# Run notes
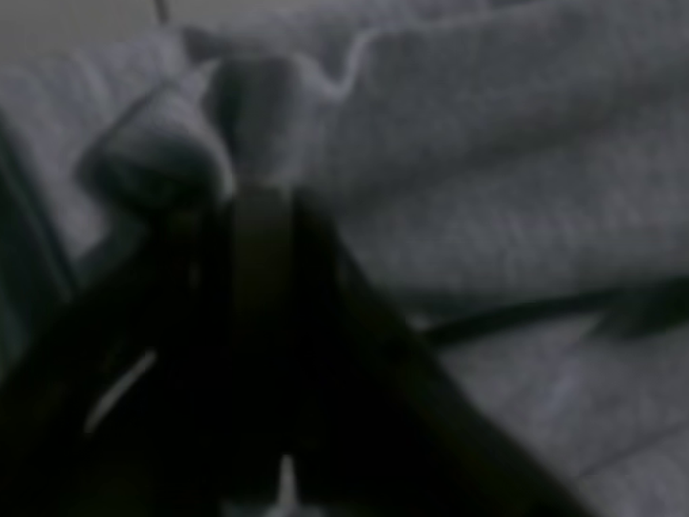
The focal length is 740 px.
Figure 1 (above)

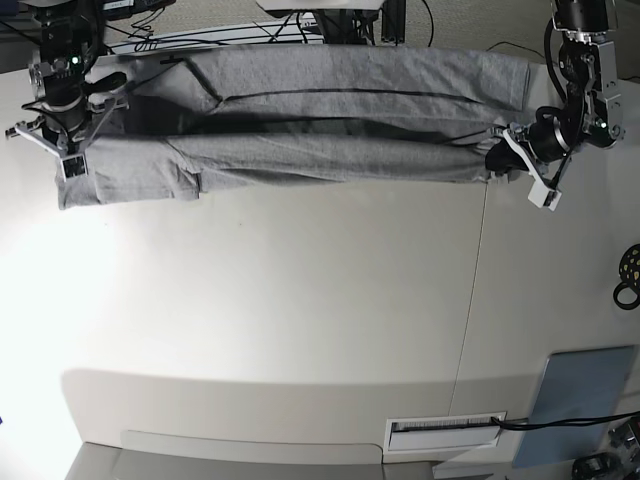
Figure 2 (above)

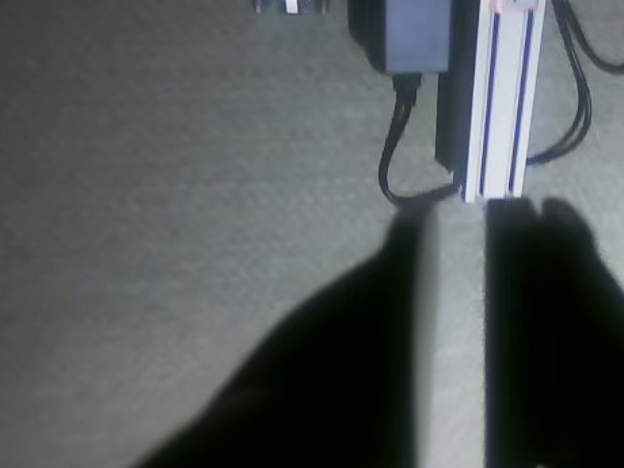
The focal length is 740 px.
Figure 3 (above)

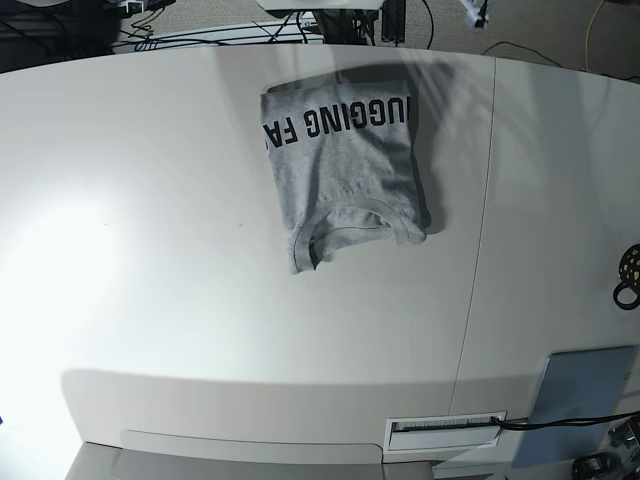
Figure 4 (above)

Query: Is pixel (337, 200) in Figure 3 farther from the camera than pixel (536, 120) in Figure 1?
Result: yes
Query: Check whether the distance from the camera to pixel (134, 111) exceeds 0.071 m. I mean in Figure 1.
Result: yes
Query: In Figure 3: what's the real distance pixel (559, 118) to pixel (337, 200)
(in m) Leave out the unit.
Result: 0.241
